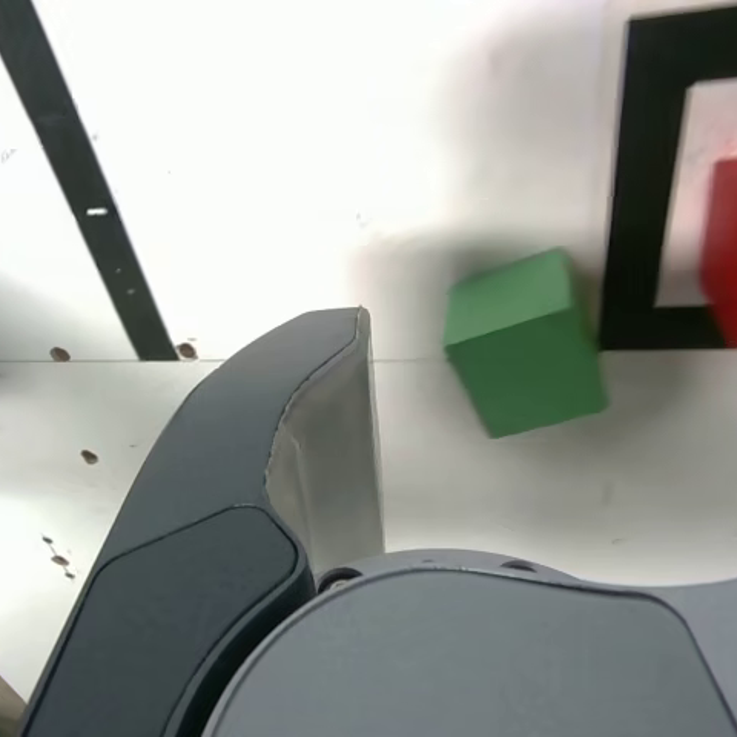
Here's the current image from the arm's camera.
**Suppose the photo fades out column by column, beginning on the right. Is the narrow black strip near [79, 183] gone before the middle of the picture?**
no

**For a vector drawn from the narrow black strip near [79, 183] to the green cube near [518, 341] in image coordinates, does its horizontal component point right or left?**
right

